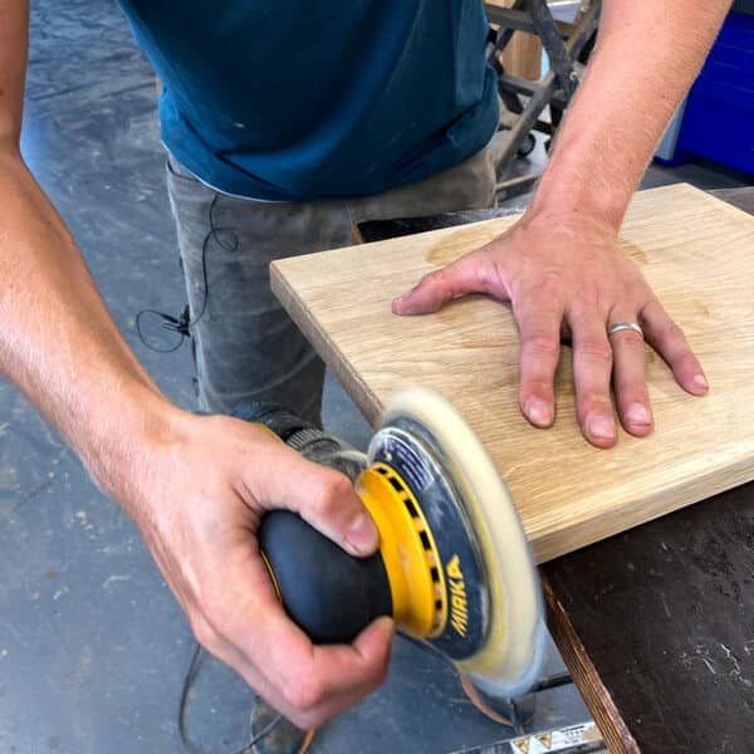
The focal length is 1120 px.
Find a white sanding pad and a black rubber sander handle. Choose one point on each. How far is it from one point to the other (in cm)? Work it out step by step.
White sanding pad: at (495, 548), depth ≈ 54.0 cm
Black rubber sander handle: at (323, 579), depth ≈ 55.6 cm
Gap across the image ≈ 8.6 cm
Depth gap = 55.6 - 54.0 = 1.6 cm
Distance = √(gap across the image² + depth gap²) = √(8.6² + 1.6²) = 8.7 cm
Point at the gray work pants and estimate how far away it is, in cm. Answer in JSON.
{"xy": [243, 284], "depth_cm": 110.9}
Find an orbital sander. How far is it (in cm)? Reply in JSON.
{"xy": [420, 544], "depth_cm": 57.2}
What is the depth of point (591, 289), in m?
0.76
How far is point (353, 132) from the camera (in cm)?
97.3
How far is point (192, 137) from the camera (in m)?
1.02
